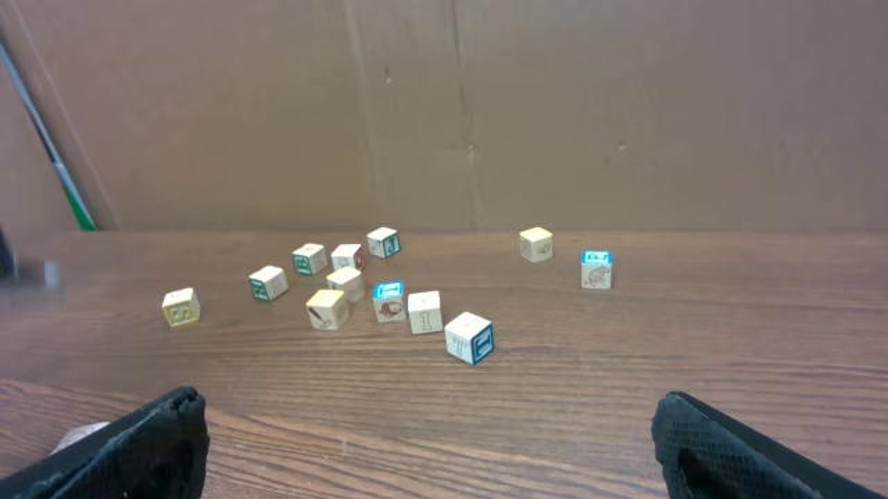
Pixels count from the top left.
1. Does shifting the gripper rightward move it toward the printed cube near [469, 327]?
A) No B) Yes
B
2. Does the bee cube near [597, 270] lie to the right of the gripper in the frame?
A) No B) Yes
B
